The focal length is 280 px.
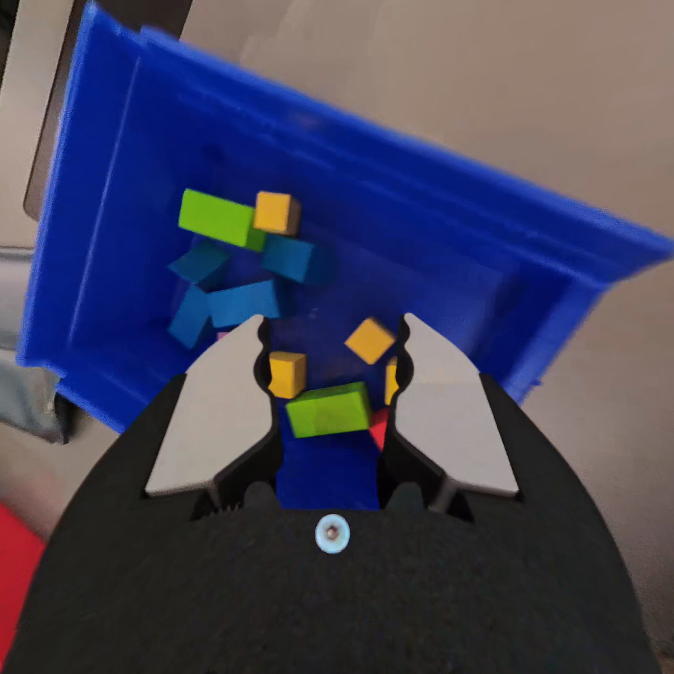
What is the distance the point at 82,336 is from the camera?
0.698 feet

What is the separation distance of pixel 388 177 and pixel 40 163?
1.222 ft

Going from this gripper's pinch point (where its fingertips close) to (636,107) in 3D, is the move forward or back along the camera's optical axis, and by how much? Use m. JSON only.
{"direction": "forward", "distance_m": 0.029}

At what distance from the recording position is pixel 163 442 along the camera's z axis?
2.70 inches

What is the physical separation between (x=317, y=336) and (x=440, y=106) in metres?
0.189

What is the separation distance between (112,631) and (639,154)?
300 millimetres

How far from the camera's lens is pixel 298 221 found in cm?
22.7

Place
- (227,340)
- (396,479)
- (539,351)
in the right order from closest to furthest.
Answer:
(396,479)
(227,340)
(539,351)

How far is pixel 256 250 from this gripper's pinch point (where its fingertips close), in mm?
126

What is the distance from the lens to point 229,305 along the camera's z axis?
0.224 m

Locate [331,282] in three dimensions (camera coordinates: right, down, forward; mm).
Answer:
(-4, -44, 231)

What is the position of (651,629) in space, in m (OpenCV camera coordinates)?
(0.237, 0.220, 0.213)

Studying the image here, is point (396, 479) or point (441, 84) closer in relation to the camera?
point (396, 479)

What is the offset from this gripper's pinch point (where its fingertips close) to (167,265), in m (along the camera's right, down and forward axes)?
(-0.146, -0.053, 0.103)

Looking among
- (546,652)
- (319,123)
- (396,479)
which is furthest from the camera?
(319,123)

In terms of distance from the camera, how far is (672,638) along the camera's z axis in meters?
0.210

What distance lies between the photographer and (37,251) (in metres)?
0.169

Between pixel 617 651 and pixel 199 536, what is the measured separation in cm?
6.5

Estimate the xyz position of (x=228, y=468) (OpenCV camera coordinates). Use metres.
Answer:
(-0.024, 0.029, 0.063)

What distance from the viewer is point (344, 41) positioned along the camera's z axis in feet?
0.678

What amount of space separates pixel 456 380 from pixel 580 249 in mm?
94

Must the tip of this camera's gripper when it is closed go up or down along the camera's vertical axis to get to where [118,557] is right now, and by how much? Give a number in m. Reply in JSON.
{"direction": "down", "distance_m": 0.048}

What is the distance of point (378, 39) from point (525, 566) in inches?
11.55

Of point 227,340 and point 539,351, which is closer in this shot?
point 227,340

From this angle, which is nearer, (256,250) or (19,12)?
(256,250)

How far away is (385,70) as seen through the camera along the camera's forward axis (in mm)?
203

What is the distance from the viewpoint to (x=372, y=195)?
178mm
